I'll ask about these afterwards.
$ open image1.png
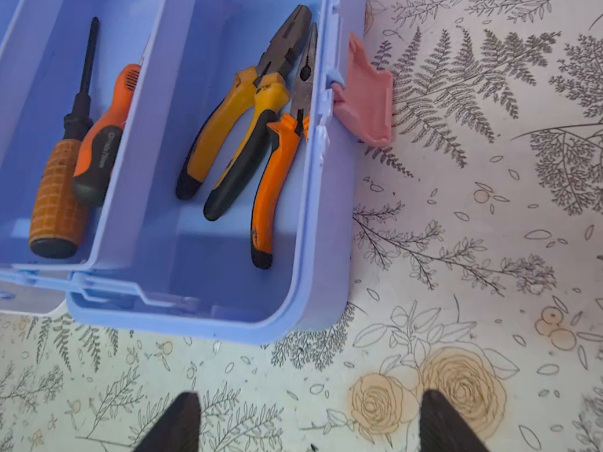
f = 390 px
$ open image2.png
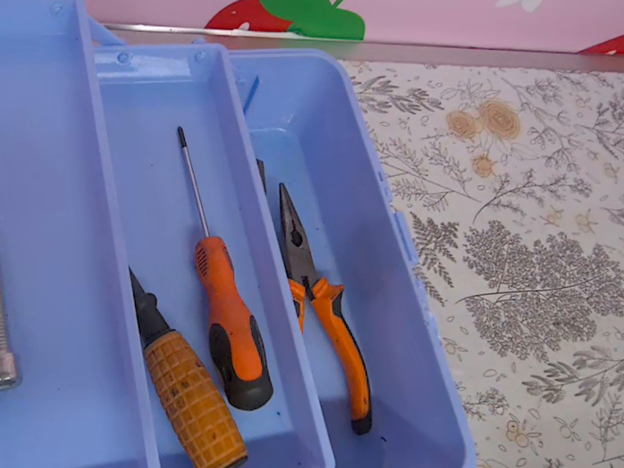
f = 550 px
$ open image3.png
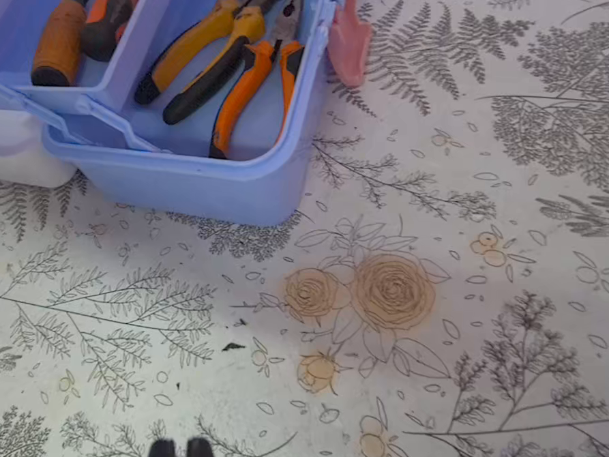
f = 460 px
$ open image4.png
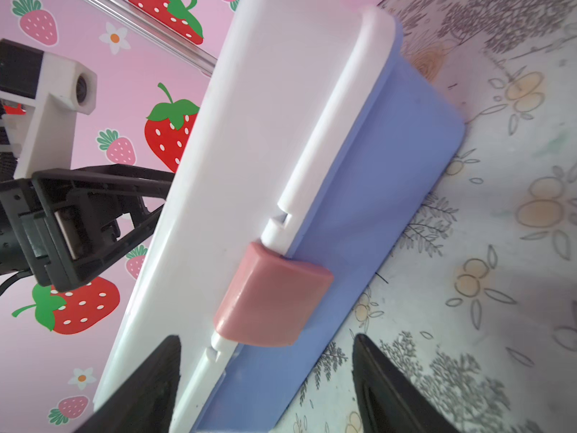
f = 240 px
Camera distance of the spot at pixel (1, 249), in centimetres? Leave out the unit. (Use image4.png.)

14.6

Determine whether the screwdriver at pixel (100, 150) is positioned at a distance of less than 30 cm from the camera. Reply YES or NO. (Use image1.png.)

YES.

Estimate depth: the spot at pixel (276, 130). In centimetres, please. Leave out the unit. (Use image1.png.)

25.0

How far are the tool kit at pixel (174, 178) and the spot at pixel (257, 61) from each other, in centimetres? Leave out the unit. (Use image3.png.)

11.6

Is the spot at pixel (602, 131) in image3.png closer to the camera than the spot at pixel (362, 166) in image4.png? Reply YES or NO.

NO.

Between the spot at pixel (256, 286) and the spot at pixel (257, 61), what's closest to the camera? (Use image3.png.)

spot at pixel (256, 286)

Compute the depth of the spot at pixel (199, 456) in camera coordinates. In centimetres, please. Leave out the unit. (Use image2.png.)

22.8

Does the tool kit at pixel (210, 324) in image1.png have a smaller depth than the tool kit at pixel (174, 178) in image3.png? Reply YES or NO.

YES.

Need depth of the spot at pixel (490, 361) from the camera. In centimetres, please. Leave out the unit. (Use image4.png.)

10.1

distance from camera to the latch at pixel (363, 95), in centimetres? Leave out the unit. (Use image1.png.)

23.0

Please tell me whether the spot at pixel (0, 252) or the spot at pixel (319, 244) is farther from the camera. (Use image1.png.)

spot at pixel (0, 252)

